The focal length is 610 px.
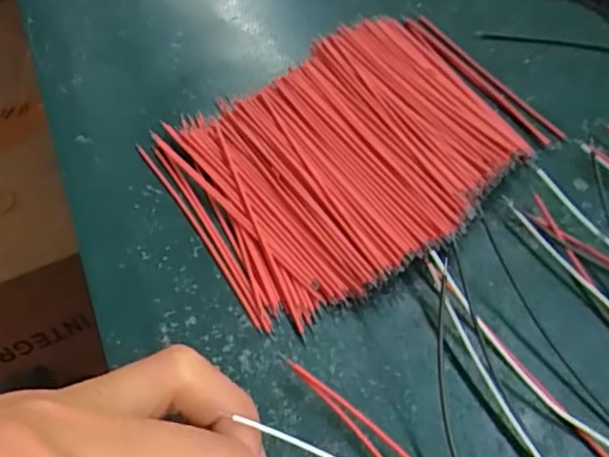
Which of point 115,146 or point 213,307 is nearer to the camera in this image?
point 213,307

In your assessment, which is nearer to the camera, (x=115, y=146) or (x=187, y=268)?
(x=187, y=268)

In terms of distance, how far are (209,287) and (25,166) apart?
588 millimetres

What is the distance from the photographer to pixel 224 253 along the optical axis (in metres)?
0.187

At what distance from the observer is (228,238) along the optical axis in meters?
0.190

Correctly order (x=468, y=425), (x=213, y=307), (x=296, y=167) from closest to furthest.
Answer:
(x=468, y=425) → (x=213, y=307) → (x=296, y=167)

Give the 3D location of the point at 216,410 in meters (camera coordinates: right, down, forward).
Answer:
(-0.020, 0.042, 0.139)

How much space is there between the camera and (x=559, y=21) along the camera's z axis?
0.236m

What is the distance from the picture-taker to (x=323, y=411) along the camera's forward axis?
0.514 feet

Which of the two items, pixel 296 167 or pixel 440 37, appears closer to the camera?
pixel 296 167

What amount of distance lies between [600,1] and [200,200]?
16.9cm

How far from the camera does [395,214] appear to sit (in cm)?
17.7

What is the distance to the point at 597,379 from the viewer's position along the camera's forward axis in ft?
0.519

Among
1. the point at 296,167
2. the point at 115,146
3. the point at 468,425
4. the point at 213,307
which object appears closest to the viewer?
the point at 468,425

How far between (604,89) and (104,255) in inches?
6.99

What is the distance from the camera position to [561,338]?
16.4 centimetres

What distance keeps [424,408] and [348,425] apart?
0.020 m

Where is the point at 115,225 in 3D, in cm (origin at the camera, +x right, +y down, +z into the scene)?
(-6.0, -0.1, 19.3)

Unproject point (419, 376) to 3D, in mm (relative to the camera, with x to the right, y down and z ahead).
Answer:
(30, 39, 160)

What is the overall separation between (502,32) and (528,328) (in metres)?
0.122

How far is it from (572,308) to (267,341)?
0.085 metres

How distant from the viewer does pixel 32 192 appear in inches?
27.71

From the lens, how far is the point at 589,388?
0.516 ft
